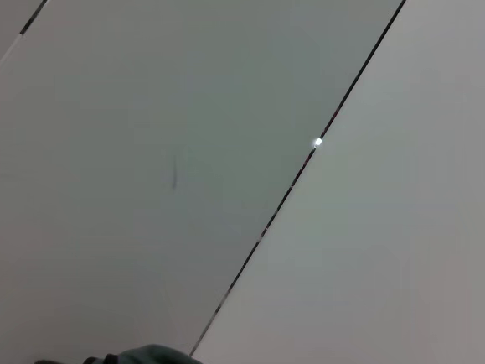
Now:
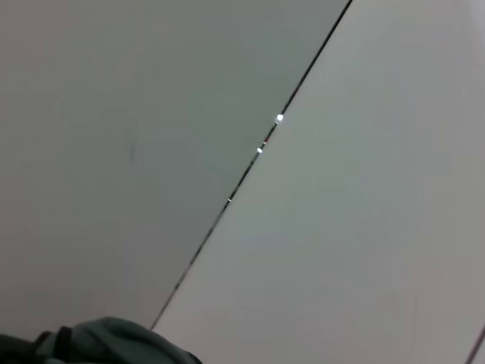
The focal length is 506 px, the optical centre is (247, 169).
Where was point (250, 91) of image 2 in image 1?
[289, 116]
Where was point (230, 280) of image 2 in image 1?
[271, 306]
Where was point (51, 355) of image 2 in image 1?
out of view
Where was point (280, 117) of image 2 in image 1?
[318, 142]
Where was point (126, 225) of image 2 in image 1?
[168, 249]
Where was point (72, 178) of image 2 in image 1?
[116, 203]
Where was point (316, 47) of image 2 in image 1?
[354, 71]
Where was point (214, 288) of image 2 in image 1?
[254, 314]
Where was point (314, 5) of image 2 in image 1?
[352, 29]
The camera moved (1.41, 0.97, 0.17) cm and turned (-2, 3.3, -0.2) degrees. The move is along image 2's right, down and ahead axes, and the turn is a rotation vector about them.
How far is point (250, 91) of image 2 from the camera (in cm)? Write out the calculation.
Same point in image 1: (289, 116)
Lens distortion: small
Without the rotation = (289, 116) rotated by (2, -3.3, 0.2) degrees = (260, 98)
Disparity in x = 260 − 250 = 10 px
Pixels from centre = 260 − 247 = 13 px
Depth = (focal length × move right − pixels from centre × move ahead) / disparity = (506 × 1.41 − 13 × 0.17) / 10 = (713.46 − 2.21) / 10 = 711.25 / 10 = 71.1 cm
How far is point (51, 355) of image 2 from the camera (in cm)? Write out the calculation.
Same point in image 1: out of view, so can't triangulate
Estimated depth ≈ 46.9 cm
